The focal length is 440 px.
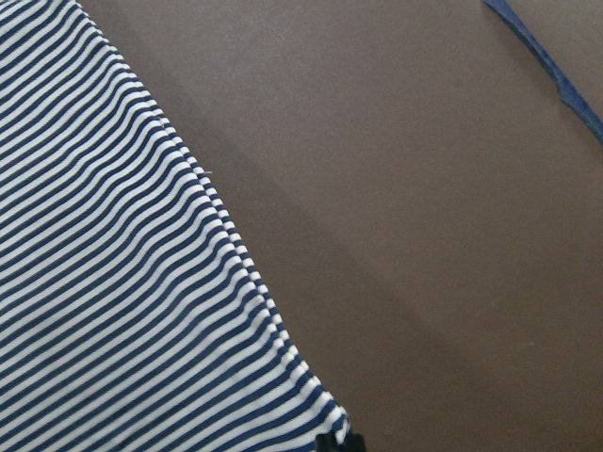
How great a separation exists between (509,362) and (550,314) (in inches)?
1.17

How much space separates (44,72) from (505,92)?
0.227 meters

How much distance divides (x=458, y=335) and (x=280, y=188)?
10.8cm

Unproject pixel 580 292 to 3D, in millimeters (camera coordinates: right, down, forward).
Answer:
(129, 32, 202)

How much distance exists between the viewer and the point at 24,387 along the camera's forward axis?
0.184 metres

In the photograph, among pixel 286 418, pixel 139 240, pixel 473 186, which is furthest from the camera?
pixel 473 186

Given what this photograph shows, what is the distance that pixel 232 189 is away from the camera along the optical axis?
21.4 centimetres

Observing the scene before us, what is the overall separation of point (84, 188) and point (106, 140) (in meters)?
0.024

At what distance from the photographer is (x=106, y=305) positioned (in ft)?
0.613

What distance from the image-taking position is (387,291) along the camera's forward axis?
20.4 centimetres

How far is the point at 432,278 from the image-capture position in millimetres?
205

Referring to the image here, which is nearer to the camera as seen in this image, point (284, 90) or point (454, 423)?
point (454, 423)

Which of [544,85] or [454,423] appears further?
[544,85]

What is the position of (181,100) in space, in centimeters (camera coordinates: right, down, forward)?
(-6.2, -6.4, 22.3)

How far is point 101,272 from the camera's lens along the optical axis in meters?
0.190

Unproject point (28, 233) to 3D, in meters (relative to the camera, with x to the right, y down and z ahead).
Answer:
(-0.125, 0.004, 0.198)

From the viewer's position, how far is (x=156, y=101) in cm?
22.3

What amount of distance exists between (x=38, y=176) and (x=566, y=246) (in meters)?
0.250

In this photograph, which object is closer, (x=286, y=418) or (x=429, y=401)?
(x=286, y=418)

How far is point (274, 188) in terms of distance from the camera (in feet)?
0.702

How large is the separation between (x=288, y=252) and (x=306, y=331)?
0.038 metres

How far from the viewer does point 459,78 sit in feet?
0.724

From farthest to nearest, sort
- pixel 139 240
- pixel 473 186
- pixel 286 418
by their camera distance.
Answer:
pixel 473 186, pixel 139 240, pixel 286 418
